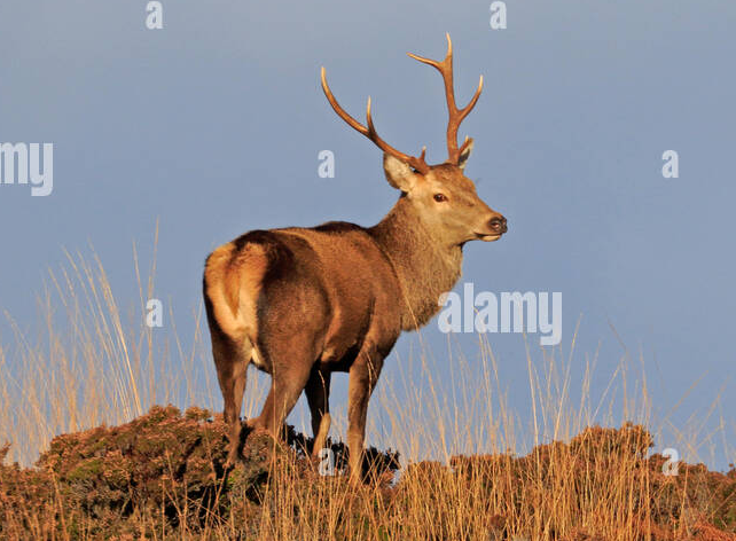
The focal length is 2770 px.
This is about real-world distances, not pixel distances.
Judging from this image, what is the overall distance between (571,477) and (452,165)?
21.3 ft

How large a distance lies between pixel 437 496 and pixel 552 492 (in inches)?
42.9

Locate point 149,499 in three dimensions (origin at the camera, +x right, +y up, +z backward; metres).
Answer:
(-1.58, -1.66, -20.15)

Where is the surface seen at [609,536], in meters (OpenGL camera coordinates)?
(1.62, -1.79, -18.47)

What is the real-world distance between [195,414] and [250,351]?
2.98ft

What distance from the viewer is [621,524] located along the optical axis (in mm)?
19013

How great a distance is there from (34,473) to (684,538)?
500cm

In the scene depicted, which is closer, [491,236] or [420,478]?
[420,478]

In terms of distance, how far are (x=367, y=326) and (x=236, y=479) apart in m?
3.29

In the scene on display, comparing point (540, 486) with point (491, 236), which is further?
point (491, 236)

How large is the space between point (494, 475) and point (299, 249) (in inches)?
118

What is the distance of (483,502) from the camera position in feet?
66.6

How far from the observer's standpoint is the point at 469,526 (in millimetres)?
19764

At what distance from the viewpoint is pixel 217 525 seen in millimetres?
20429

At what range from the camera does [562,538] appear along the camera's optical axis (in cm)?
1877

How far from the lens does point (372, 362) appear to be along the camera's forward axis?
2378cm

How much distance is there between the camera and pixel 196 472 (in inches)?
807

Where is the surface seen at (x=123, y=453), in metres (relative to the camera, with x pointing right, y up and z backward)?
(-1.79, -1.34, -20.39)

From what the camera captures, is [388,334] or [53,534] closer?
[53,534]

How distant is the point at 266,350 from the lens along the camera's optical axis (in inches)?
860

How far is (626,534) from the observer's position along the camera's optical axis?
18.4 metres
